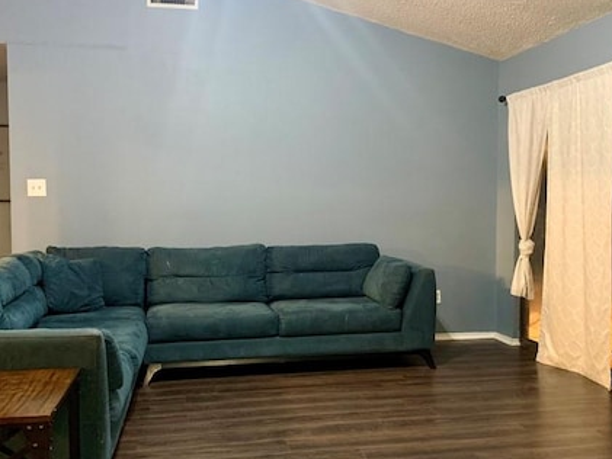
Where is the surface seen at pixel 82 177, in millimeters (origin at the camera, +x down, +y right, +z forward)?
(-379, -1652, 4806)

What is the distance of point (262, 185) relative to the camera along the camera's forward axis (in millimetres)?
5011

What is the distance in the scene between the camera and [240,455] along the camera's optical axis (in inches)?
112

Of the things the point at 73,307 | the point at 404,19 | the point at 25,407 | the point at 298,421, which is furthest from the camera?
the point at 404,19

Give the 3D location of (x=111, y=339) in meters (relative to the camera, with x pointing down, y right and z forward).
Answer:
(0.41, -0.72, 2.37)

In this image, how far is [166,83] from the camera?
16.0 feet

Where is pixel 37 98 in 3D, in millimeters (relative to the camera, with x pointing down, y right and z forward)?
(-953, -1950, 4752)

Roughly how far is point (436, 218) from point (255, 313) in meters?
1.85

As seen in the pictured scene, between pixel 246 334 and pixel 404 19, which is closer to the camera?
pixel 246 334

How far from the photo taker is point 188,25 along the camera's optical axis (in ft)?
16.1

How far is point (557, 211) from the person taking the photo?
435 centimetres

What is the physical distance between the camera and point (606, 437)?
9.86ft

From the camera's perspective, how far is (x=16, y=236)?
15.6 feet

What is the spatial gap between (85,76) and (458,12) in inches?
107

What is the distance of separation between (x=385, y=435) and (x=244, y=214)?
7.84 ft

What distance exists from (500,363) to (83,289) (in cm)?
288

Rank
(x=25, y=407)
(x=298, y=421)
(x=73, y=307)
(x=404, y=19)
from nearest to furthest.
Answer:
(x=25, y=407), (x=298, y=421), (x=73, y=307), (x=404, y=19)

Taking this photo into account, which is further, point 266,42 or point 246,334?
point 266,42

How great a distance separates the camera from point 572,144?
165 inches

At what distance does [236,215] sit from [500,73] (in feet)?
8.02

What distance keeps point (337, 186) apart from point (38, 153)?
2.24 m

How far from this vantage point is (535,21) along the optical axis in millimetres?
4314

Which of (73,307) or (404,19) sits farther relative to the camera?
(404,19)
